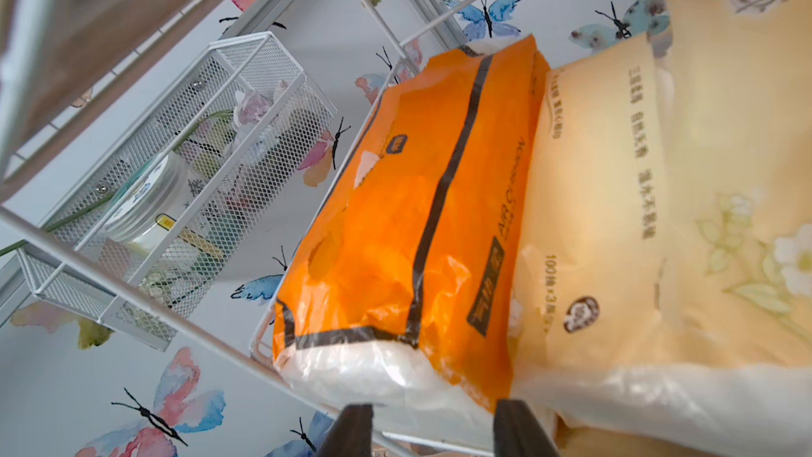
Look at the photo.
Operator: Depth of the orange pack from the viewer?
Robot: 124 mm.
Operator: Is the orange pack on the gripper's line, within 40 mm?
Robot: Yes.
